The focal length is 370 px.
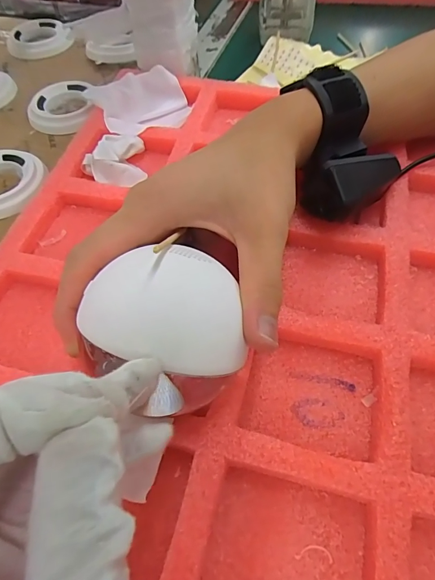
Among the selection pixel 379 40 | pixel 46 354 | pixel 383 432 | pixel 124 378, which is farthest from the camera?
pixel 379 40

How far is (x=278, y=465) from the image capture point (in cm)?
16.5

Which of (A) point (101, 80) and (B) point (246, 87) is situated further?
(A) point (101, 80)

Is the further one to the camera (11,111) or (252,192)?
(11,111)

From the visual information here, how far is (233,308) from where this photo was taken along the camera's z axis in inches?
6.35

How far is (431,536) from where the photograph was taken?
15.7 cm

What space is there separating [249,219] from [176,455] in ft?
0.383

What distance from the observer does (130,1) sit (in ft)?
0.987

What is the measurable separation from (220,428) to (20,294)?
0.498 feet

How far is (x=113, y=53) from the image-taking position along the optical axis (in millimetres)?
384

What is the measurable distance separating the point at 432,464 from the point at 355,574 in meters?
0.060

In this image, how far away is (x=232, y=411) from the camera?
0.590 feet

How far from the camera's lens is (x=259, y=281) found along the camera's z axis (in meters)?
0.161

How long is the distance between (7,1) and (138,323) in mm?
565

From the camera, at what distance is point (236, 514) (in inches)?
6.62

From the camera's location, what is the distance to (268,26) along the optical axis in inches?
16.56

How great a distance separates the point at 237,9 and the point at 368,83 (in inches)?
13.42

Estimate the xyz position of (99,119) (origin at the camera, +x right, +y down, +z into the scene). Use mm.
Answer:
(-94, -136, 301)

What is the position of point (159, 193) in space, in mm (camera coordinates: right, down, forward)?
(-26, -44, 170)

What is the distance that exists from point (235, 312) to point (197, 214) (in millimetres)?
49

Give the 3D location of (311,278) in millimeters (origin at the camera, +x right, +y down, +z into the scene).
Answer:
(59, -7, 233)

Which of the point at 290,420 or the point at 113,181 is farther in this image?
the point at 113,181

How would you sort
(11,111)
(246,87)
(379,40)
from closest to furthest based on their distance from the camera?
(246,87), (11,111), (379,40)
